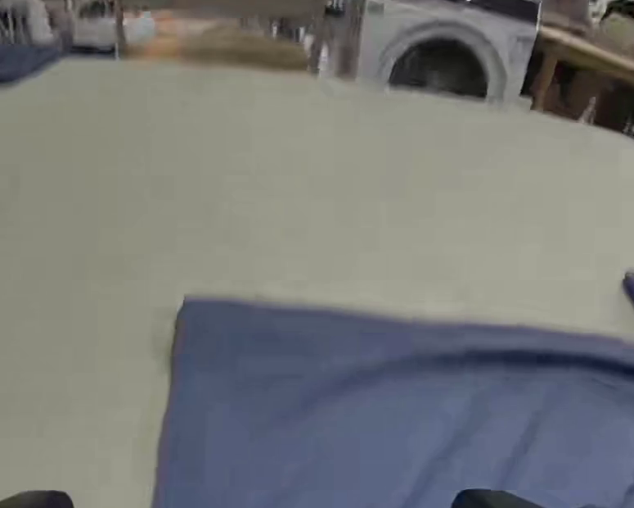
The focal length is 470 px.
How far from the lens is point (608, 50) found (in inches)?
68.93

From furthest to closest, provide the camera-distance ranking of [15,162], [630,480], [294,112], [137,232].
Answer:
[294,112] → [15,162] → [137,232] → [630,480]

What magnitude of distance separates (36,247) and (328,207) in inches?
12.08

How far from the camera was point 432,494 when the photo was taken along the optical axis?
259 mm

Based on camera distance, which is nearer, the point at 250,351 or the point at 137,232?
the point at 250,351

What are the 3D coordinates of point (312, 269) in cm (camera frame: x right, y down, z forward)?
(-0.3, 1.4, 42.1)

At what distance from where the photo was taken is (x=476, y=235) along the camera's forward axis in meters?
0.520

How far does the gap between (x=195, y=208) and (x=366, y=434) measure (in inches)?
11.61

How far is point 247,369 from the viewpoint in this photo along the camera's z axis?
317 millimetres

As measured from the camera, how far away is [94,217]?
0.432 meters

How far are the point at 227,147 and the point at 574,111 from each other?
2.179 meters

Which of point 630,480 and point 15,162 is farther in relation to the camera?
point 15,162

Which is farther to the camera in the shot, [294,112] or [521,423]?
[294,112]

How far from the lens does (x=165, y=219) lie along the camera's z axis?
44.8cm

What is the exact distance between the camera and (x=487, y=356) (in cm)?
35.2

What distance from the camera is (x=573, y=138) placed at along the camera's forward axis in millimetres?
975

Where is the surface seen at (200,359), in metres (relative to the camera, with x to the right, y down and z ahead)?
(-0.081, 0.074, 0.314)

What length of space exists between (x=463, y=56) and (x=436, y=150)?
93.4 centimetres

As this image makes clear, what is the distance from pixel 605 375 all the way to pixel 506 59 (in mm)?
1379

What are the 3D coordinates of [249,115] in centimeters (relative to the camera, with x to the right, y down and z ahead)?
(-10.5, -22.3, 72.5)

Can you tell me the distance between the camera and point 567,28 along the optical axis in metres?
1.870

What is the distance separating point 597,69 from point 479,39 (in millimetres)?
486

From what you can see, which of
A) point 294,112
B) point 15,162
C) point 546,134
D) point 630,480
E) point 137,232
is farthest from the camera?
point 546,134
